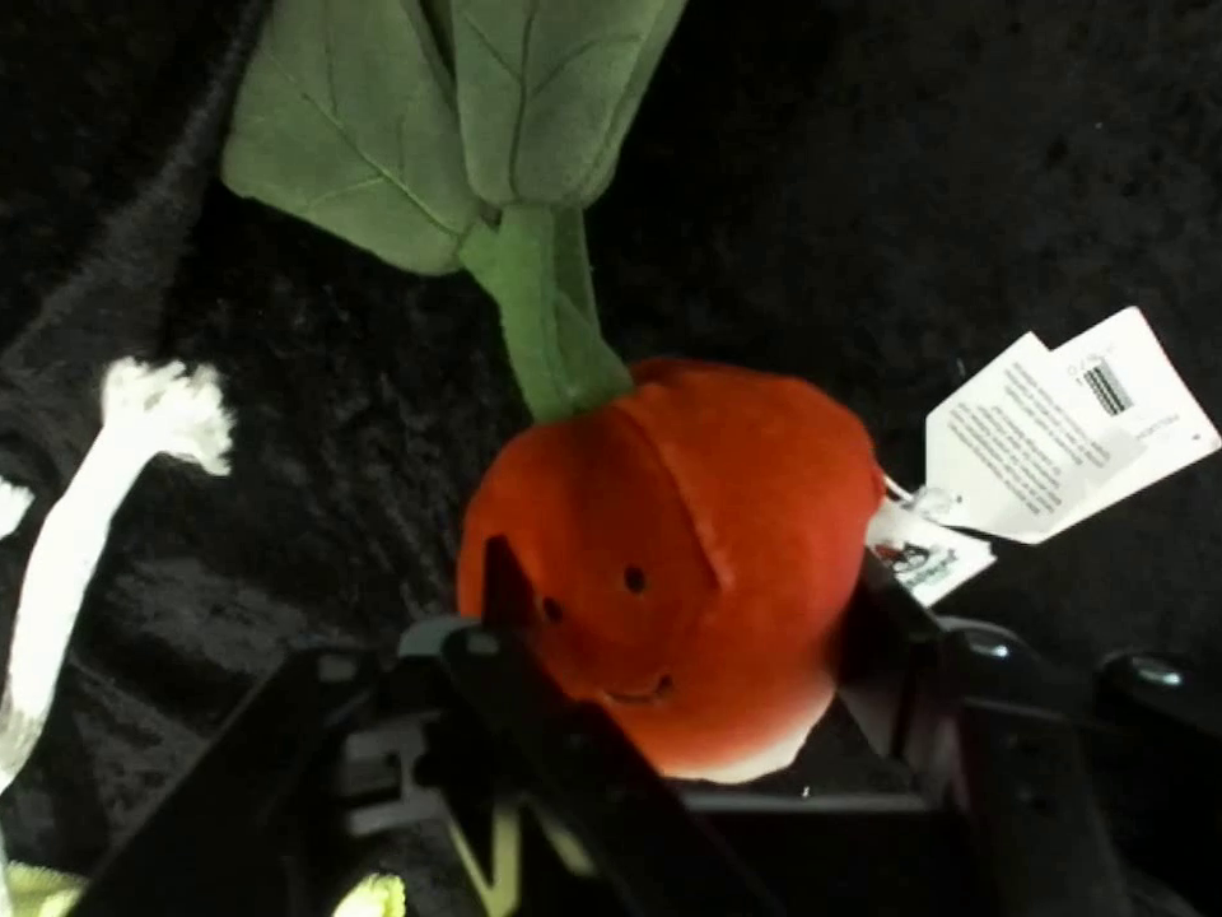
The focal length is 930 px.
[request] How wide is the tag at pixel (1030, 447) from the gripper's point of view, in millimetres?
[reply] 39 millimetres.
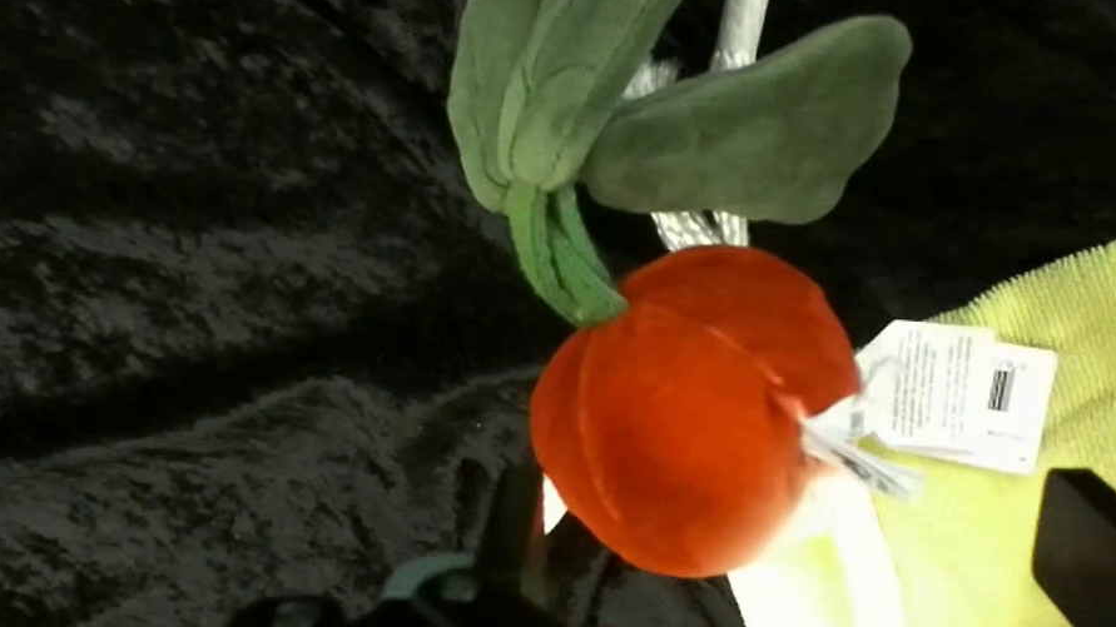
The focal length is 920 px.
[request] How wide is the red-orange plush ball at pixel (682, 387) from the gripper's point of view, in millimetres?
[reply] 75 millimetres.
